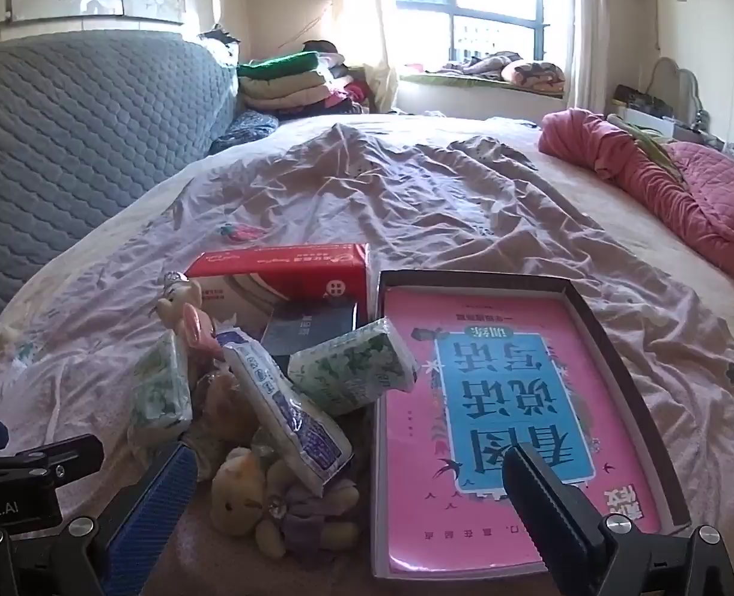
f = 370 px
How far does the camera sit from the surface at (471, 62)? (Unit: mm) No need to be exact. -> 2872 millimetres.
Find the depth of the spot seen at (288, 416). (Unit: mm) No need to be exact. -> 198 millimetres.
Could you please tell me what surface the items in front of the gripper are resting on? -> They are resting on a bed covered with a wrinkled, pale pinkish sheet.
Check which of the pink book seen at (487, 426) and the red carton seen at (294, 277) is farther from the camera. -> The red carton.
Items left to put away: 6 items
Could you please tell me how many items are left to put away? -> There are 6 items left to put away.
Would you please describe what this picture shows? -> A robot's gripper faces a bed with a small pile of plush toys, plastic-wrapped packs and a red box beside a shallow tray holding a pink book with Chinese writing, with folded bedding and a bright window behind.
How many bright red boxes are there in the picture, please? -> One red box.
